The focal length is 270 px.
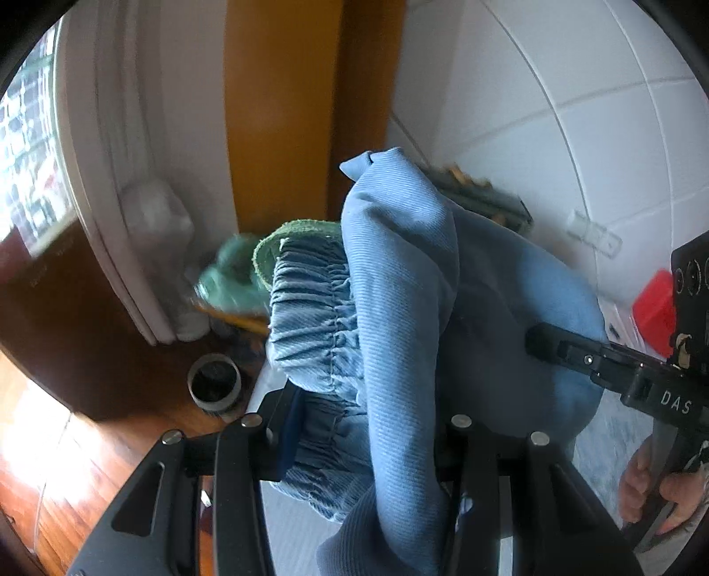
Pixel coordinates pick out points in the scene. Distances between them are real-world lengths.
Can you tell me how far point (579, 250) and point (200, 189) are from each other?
1.410 metres

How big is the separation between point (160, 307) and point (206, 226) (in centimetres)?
44.9

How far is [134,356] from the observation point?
1.203 metres

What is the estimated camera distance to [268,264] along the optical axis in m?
0.137

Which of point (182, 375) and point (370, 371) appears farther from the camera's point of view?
point (182, 375)

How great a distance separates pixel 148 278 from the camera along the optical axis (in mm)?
940

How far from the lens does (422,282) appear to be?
3.72 inches

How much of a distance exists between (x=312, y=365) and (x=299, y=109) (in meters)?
0.637

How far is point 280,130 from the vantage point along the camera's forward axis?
1.845 feet

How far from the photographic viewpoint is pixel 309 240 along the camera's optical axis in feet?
0.404

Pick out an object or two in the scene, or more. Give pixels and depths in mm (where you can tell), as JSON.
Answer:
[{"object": "light-blue corduroy trousers", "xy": [399, 310], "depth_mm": 87}, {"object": "white tiled wall", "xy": [554, 111]}, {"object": "red plastic basket", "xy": [652, 306]}]

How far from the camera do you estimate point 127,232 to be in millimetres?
765

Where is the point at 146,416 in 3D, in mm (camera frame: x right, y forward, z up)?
(-1101, 1035, -635)

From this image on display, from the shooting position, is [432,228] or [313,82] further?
[313,82]

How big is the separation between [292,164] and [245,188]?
0.565ft

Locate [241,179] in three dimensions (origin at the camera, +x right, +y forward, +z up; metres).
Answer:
(-0.317, 0.675, 0.337)

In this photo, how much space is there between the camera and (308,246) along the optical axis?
122 millimetres

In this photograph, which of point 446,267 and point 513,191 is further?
point 513,191
